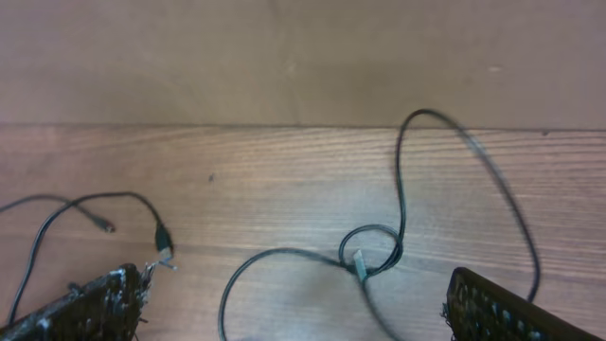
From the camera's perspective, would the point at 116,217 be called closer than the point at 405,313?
No

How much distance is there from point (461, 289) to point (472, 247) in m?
0.288

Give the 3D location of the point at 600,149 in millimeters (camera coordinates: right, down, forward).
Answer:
(345, -23, 350)

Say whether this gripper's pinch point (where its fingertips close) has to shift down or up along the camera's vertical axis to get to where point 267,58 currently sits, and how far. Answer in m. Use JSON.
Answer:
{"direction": "up", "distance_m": 0.141}

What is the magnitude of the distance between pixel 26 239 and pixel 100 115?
191 millimetres

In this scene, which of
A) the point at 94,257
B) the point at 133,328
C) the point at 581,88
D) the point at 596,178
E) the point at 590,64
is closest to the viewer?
the point at 133,328

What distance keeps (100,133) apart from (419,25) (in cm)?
44.6

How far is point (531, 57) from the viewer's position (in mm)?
265

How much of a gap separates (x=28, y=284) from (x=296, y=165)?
1.214ft

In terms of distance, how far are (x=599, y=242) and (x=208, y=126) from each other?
1.555ft

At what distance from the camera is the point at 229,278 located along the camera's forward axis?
1.164 ft

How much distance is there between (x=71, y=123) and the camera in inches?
18.11

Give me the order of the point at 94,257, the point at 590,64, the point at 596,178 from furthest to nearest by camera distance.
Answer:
1. the point at 94,257
2. the point at 596,178
3. the point at 590,64

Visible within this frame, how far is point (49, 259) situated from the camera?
39.3 cm

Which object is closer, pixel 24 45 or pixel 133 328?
pixel 133 328

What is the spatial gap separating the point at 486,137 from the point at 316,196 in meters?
0.219

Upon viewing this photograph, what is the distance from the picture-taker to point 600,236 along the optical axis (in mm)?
320

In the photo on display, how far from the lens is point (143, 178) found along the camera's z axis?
0.415 metres

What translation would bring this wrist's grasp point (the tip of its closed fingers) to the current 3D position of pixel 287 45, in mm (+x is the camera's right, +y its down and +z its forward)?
(-11, -146, 182)

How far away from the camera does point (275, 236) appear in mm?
365

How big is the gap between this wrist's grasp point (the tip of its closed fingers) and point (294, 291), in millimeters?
266

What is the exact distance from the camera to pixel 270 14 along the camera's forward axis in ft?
0.808

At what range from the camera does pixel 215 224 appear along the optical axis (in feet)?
1.245

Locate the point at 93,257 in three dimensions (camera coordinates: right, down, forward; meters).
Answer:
(-0.262, 0.112, 0.385)

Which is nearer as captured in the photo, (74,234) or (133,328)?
(133,328)

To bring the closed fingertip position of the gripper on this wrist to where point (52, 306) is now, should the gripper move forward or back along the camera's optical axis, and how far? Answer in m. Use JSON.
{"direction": "back", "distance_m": 0.030}

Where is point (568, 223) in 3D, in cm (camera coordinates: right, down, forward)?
(28.9, 5.8, 32.8)
